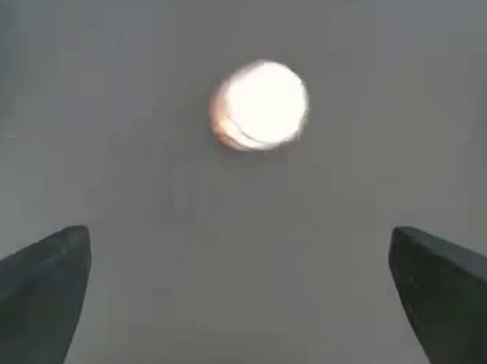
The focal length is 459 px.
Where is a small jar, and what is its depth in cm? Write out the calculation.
Location: (260, 106)
Edges: (259, 61), (259, 150)
Span in the image = 150 - 61 = 89 px
Real span ≈ 4.4 cm
Depth = focal length * real span / span in the image = 459 * 4.4 / 89 = 22.7 cm
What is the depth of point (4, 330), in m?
0.070
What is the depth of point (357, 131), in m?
0.286
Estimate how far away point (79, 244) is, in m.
0.098
